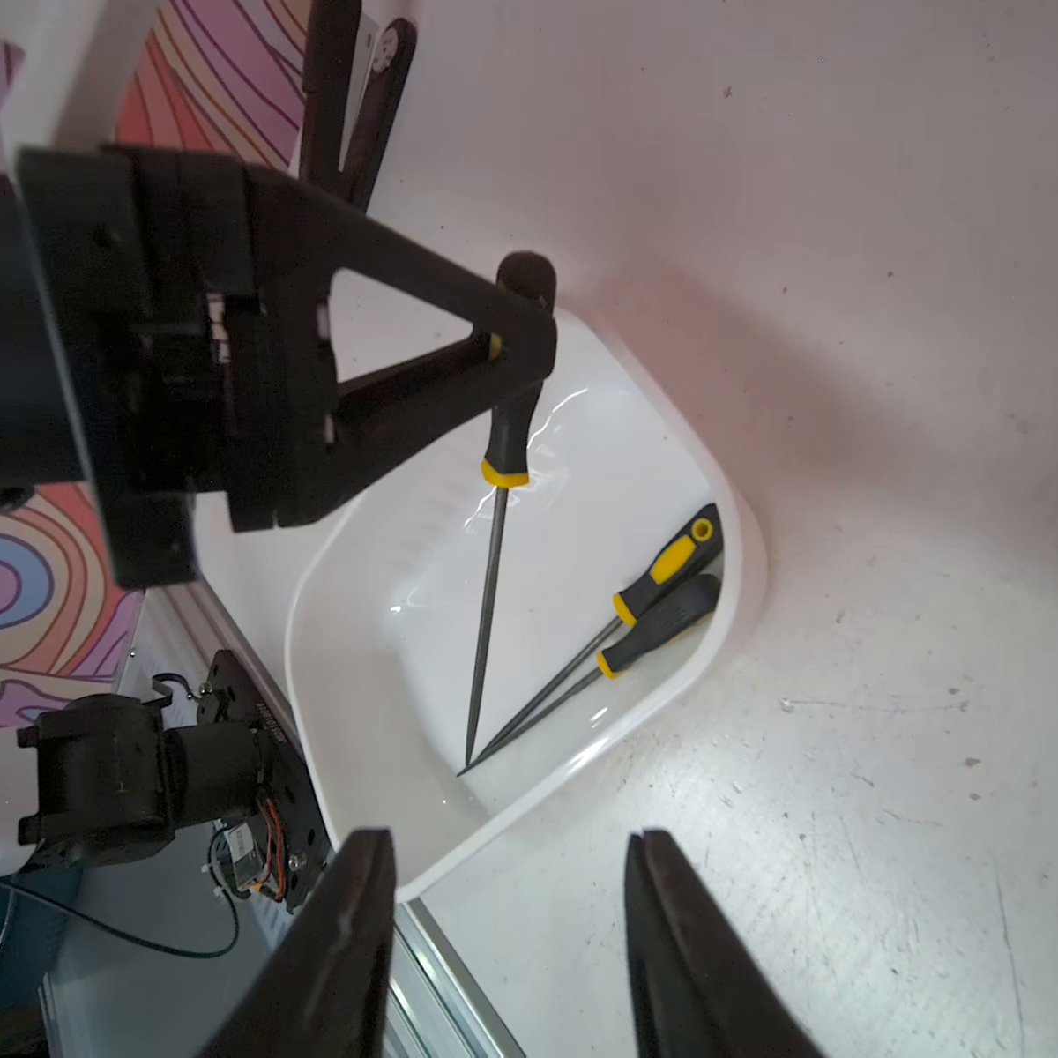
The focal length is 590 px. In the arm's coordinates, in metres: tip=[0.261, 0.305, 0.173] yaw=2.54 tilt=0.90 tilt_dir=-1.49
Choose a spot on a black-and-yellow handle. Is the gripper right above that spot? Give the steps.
Black-and-yellow handle: at (698, 541)
Spot straight below the gripper: (798, 746)
Offset right in the image ~ -0.028 m
Offset up in the image ~ 0.073 m
Image right, in the arm's axes = (cos(yaw), sin(yaw)) = (cos(2.54), sin(2.54)) = (-0.824, 0.566)
Image up, in the arm's axes = (-sin(yaw), cos(yaw)) = (-0.566, -0.824)
Move = offset right * image right + offset up * image up = -0.028 * (-0.824, 0.566) + 0.073 * (-0.566, -0.824) = (-0.018, -0.076) m
Target = tip + move = (0.261, 0.305) + (-0.018, -0.076) = (0.243, 0.229) m
Distance to move = sqrt((-0.018)**2 + (-0.076)**2) = 0.078 m
Lined up (within 0.02 m)? 0.078 >= 0.02, so no
